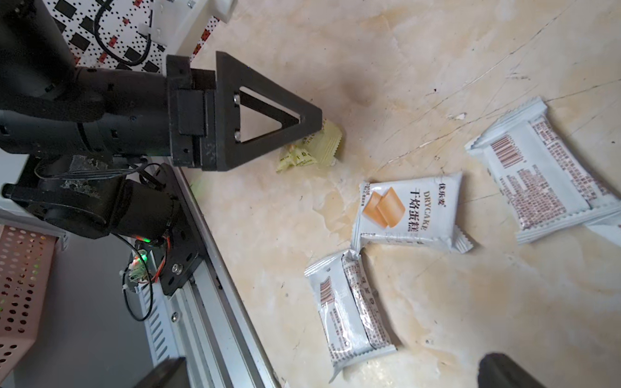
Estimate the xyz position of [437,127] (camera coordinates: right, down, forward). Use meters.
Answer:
(0.103, -0.050, 0.247)

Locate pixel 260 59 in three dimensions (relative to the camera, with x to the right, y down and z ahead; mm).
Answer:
(-68, -177, 452)

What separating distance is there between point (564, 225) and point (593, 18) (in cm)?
14.5

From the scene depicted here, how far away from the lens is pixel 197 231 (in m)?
0.393

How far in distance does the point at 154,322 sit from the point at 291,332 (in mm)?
209

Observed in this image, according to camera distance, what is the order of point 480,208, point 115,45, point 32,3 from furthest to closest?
point 115,45
point 480,208
point 32,3

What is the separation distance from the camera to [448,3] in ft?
0.932

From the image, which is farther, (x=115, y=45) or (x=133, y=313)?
(x=115, y=45)

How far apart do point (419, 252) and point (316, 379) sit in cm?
12.1

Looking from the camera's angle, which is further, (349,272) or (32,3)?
(349,272)

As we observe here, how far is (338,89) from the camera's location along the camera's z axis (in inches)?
13.13

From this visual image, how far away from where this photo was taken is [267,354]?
0.897 feet

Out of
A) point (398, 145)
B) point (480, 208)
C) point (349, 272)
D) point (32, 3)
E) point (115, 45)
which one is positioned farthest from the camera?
point (115, 45)

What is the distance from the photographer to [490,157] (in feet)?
0.656

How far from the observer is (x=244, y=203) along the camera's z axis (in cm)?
36.3

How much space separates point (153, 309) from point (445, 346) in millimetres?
344

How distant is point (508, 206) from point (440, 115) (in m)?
0.089

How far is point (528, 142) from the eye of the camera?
18.8 centimetres

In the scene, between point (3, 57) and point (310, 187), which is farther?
point (310, 187)

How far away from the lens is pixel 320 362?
0.240 meters

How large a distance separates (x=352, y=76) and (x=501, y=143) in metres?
0.174

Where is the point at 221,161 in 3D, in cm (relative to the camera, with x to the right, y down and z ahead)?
(-5.5, -1.9, 20.3)

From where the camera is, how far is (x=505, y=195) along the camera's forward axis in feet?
0.657
